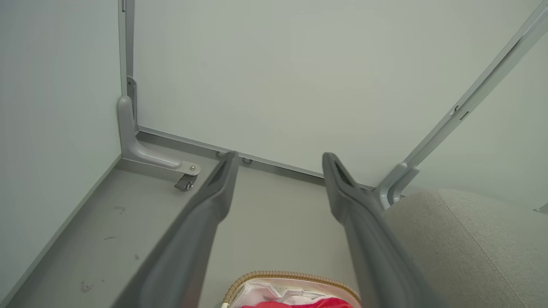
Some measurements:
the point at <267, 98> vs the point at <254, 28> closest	the point at <254, 28>
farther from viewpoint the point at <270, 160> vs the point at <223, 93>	the point at <270, 160>
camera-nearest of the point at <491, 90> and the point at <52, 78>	the point at <52, 78>
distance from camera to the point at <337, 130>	70 centimeters
